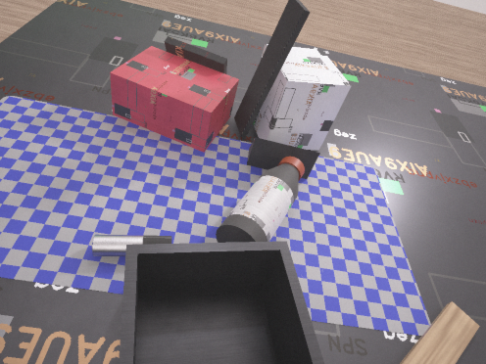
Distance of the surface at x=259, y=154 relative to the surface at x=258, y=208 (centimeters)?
approx. 11.0 centimeters
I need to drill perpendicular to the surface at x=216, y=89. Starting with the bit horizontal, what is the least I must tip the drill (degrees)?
approx. 90 degrees
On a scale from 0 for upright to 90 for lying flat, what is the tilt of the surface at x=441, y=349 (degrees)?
approx. 90 degrees
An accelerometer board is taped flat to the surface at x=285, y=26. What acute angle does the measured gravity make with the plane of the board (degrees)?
approx. 11 degrees
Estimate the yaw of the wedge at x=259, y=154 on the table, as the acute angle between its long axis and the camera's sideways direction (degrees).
approx. 6 degrees
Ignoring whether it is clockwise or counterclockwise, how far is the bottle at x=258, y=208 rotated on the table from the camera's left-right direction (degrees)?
approx. 61 degrees
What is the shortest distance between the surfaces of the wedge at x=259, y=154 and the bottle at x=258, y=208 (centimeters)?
approx. 0.6 centimeters
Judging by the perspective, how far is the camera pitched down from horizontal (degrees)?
approx. 44 degrees
